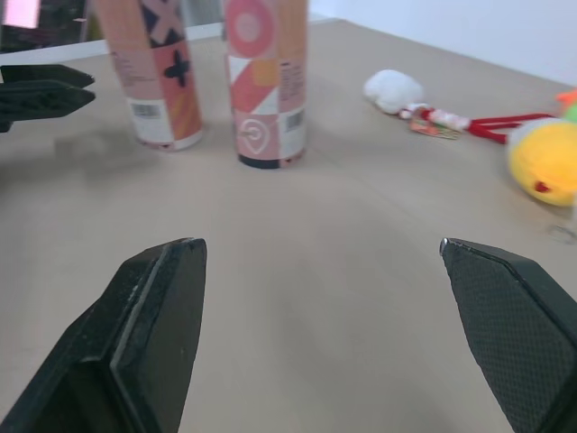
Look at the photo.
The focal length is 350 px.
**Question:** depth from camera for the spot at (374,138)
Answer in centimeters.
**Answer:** ~35.2 centimeters

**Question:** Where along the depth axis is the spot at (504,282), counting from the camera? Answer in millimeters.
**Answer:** ~73 millimeters

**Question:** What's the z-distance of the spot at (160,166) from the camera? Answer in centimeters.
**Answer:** ~31.4 centimeters

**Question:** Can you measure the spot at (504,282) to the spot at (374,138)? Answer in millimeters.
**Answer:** ~297 millimeters

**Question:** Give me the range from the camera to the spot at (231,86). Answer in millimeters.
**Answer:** ~283 millimeters

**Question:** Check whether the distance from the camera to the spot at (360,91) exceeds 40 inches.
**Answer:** no

